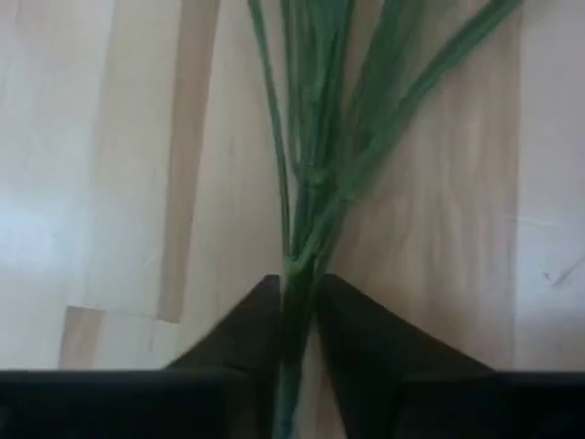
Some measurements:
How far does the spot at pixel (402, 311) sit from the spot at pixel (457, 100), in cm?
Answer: It comes to 4.3 centimetres.
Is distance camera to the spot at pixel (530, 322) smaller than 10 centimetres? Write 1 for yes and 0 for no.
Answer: 1
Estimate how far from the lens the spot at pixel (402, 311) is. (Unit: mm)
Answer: It's 80 millimetres away.
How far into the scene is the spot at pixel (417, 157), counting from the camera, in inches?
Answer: Looks like 3.2 inches.
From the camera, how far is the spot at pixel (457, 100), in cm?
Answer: 8.0 centimetres from the camera.
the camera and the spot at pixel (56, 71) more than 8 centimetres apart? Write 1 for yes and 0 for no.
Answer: 1
